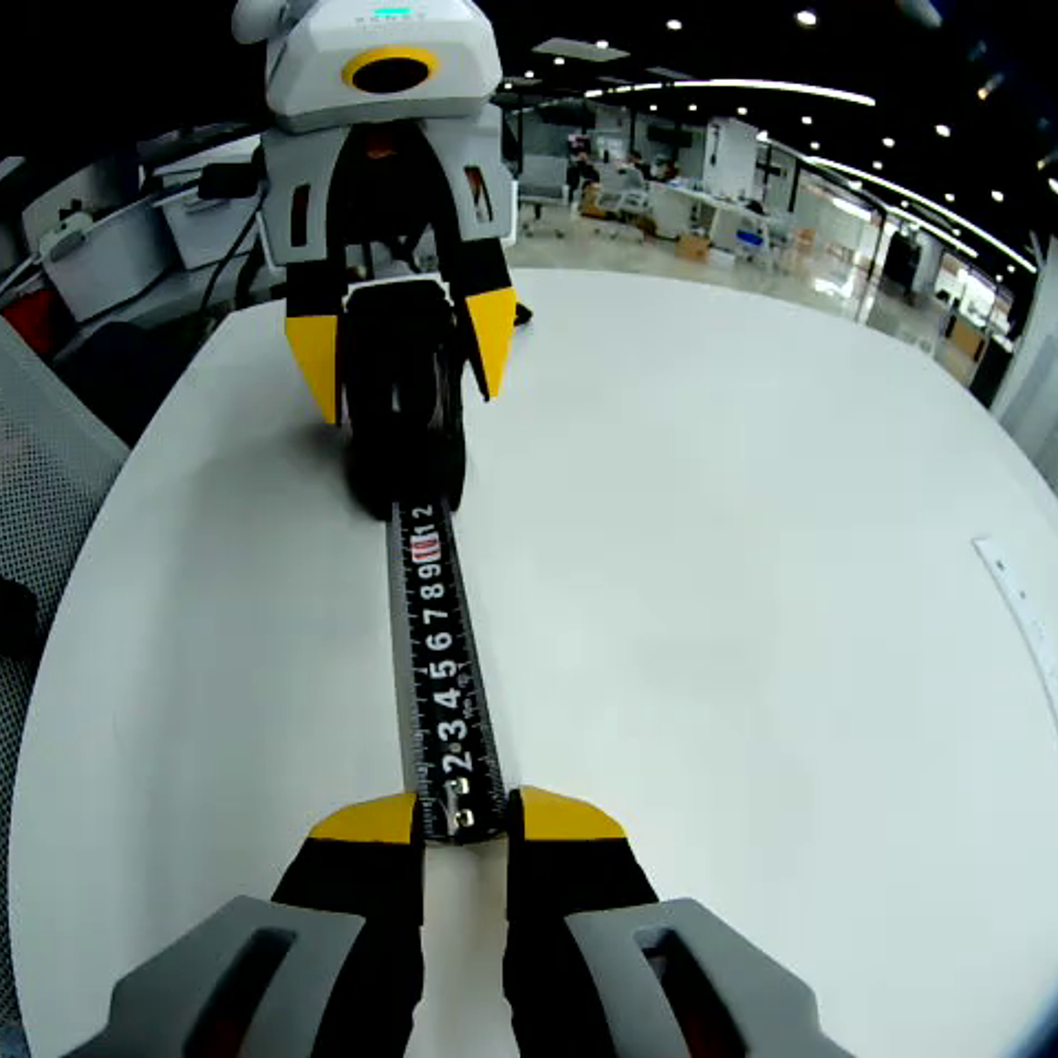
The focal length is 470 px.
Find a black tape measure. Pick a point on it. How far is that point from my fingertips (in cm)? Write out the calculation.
Where the fingertips would meet: at (481, 775), depth ~ 12.5 cm
Black tape measure: at (459, 787), depth ~ 11.4 cm
Forward = object depth - fingertip depth = 11.4 - 12.5 = -1.1 cm
Right of the fingertips ~ -0.6 cm
Down from the fingertips ~ -0.2 cm
Total distance = sqrt(forward**2 + right**2 + down**2) = sqrt((-1.1)**2 + (-0.6)**2 + (-0.2)**2) = 1.3 cm
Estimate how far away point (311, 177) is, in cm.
12.7
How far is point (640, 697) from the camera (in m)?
0.144
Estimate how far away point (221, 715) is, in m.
0.142
